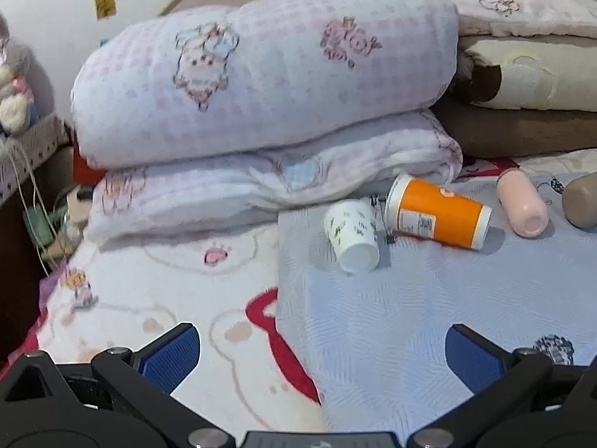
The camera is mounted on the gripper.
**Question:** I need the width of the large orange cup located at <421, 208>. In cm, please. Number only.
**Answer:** 6.9

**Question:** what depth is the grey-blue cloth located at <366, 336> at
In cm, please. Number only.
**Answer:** 40.8

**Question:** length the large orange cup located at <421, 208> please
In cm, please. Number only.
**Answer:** 13.8

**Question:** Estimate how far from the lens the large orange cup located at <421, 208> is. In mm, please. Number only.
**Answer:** 492

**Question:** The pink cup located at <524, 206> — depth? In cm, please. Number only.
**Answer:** 48.1

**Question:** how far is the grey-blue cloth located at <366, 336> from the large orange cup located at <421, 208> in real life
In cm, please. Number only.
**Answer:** 18.7

